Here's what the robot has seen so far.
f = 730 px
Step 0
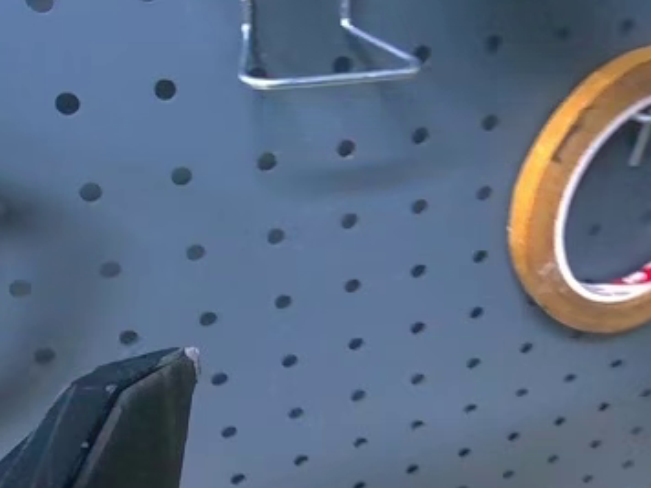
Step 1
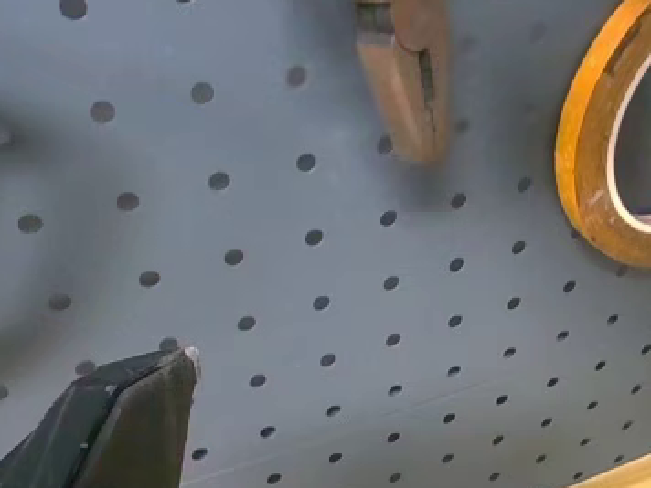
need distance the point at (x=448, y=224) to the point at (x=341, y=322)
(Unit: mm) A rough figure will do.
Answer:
48
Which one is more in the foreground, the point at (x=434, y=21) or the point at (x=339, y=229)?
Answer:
point at (x=434, y=21)
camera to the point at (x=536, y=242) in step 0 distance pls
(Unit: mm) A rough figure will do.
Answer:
243
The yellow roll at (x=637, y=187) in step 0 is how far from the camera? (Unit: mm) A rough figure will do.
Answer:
260
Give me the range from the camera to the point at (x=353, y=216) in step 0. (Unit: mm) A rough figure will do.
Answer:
234
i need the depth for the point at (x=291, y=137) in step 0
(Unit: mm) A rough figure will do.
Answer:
213
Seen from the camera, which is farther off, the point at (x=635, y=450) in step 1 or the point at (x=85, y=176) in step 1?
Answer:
point at (x=635, y=450) in step 1
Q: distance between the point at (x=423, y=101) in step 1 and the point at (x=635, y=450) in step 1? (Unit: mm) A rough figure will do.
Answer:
239
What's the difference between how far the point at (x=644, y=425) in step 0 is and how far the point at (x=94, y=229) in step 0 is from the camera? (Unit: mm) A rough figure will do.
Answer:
127
